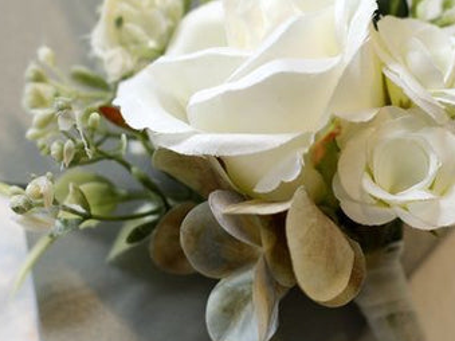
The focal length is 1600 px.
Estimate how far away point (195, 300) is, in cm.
34.8
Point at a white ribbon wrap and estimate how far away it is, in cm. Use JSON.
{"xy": [389, 301], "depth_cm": 33.8}
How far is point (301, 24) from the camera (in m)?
0.294
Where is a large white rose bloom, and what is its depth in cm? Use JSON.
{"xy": [265, 73], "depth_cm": 28.8}
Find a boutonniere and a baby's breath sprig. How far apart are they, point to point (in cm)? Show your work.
Boutonniere: pixel (271, 114), depth: about 29.4 cm
Baby's breath sprig: pixel (66, 110), depth: about 31.8 cm
Gap across the image: about 4.2 cm
Depth gap = 31.8 - 29.4 = 2.4 cm
Straight-line distance = sqrt(gap across the image^2 + depth gap^2) = sqrt(4.2^2 + 2.4^2) = 4.8 cm
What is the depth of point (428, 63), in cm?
30.4
